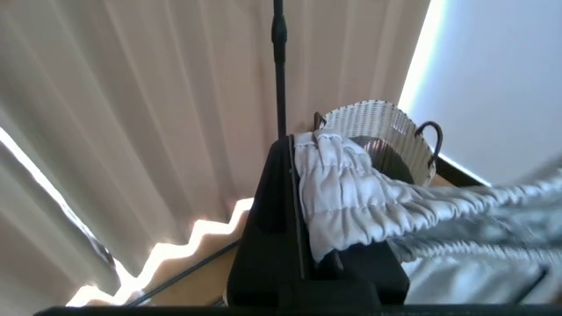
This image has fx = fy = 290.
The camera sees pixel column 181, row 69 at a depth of 28 inches.
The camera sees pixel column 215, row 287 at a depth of 40 inches.
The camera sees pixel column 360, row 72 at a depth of 45 inches.
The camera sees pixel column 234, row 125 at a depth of 38 inches.
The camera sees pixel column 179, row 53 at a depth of 27 inches.
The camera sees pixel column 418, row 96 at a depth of 54 inches.
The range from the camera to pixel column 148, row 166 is 32 inches.
